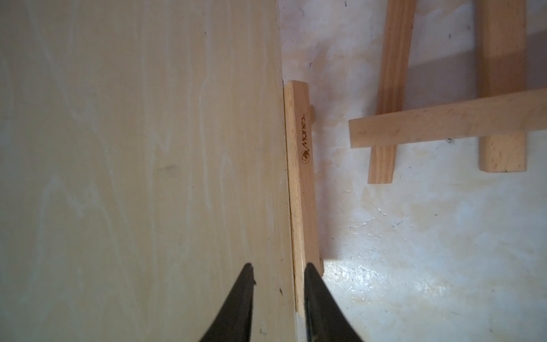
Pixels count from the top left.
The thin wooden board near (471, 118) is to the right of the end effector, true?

yes

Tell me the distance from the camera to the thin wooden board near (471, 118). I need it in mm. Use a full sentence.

The estimated depth of the thin wooden board near (471, 118) from the camera is 112 mm.

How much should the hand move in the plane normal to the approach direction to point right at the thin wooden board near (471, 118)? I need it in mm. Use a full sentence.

Aligning the claw with the thin wooden board near (471, 118) in the gripper's own frame takes 115 mm right and 62 mm up.

